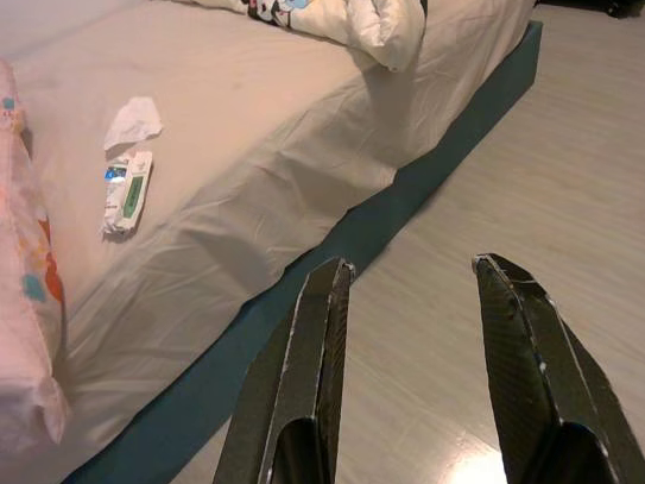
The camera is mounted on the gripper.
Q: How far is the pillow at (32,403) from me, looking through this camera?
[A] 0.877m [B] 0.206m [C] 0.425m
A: [C]
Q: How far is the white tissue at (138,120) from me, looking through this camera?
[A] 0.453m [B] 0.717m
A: [B]
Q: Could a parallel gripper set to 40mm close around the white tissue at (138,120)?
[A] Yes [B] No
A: [B]
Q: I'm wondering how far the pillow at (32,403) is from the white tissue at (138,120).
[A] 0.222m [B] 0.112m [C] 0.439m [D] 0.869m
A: [C]
